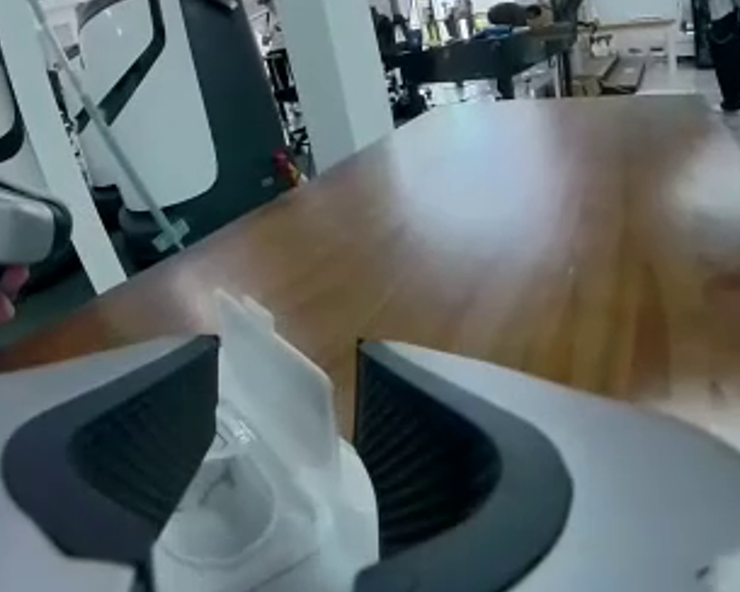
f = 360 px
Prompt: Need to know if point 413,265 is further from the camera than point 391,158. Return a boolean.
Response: False

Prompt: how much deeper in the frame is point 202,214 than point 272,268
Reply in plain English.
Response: It's 84.7 cm deeper.

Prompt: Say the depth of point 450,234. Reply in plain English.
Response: About 36.9 cm from the camera.

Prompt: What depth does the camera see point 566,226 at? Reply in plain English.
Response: The depth is 33.8 cm.

